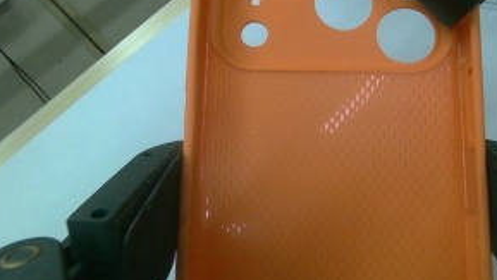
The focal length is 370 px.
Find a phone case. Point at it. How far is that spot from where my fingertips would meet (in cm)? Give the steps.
Where the fingertips would meet: at (326, 164), depth ≈ 11.4 cm
Phone case: at (336, 255), depth ≈ 8.9 cm
Ahead = object depth - fingertip depth = 8.9 - 11.4 = -2.5 cm
Right of the fingertips ≈ 0.0 cm
Down from the fingertips ≈ 2.0 cm
Straight-line distance = √(ahead² + right² + down²) = √((-2.5)² + 0.0² + 2.0²) = 3.2 cm
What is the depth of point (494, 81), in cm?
20.0
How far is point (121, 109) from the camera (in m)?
0.32
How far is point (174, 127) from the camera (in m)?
0.28
